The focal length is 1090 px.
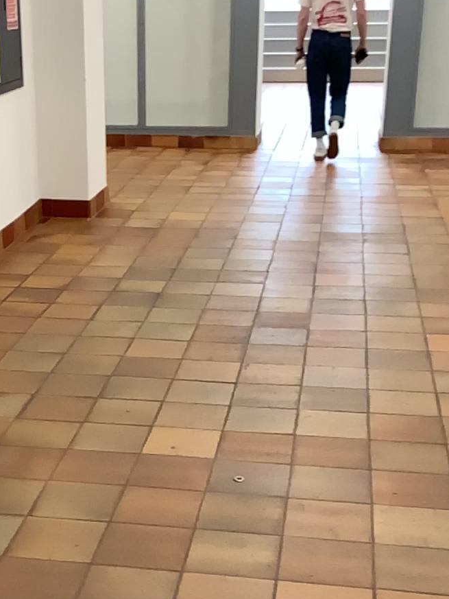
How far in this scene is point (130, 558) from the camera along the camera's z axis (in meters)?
2.93

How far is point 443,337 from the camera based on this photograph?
483 centimetres

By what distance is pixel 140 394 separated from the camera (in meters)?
4.15

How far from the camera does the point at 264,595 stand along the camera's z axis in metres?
2.77

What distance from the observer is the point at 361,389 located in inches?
167

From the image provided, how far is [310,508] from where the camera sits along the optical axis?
10.7 feet

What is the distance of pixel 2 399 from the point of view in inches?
160
